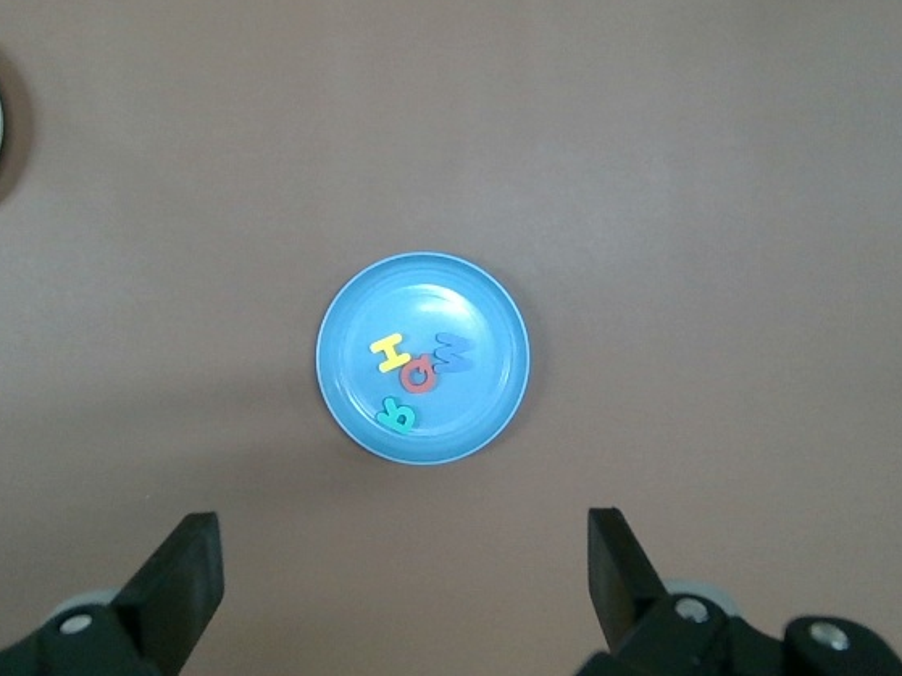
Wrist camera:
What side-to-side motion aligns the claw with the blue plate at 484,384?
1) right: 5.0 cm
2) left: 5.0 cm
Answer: 1
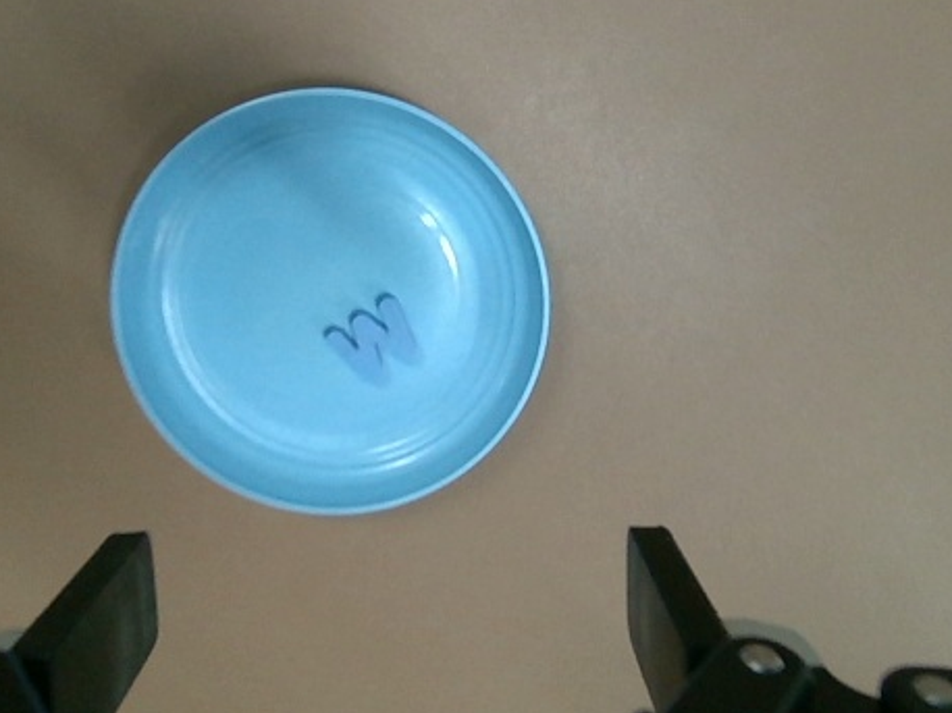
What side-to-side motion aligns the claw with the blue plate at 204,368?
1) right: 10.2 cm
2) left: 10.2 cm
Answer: 2
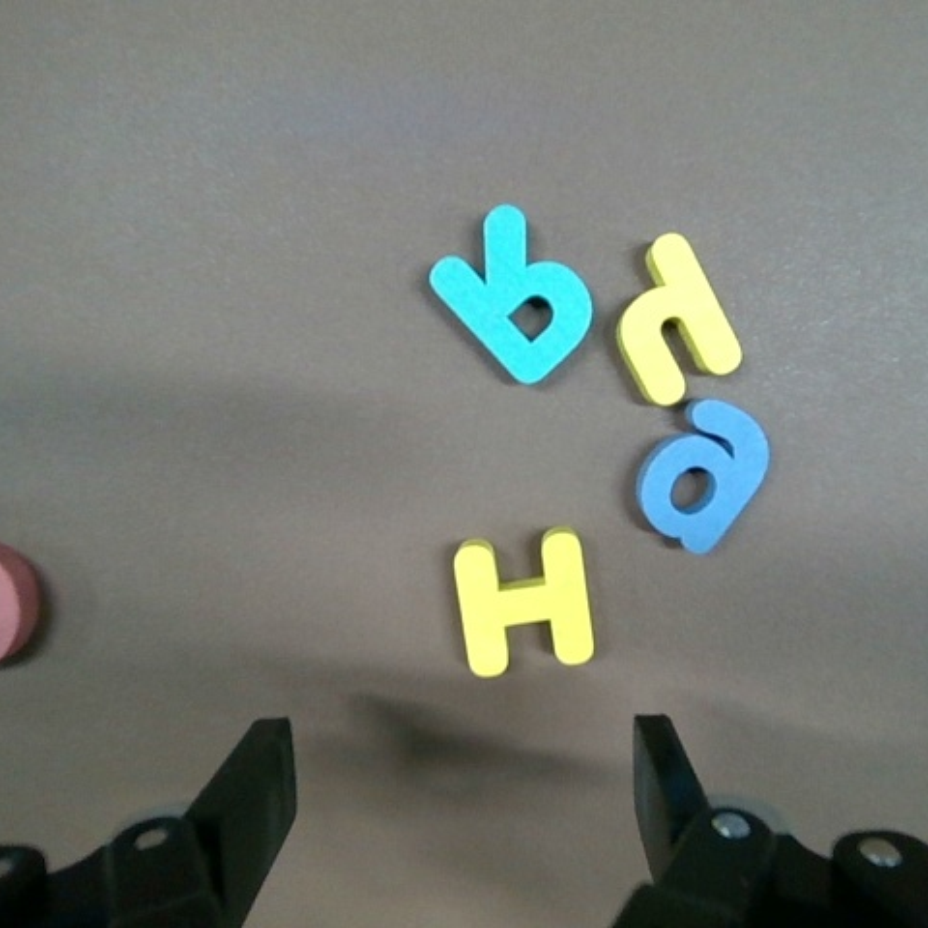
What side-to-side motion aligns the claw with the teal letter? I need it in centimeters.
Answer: Right: 1.1 cm
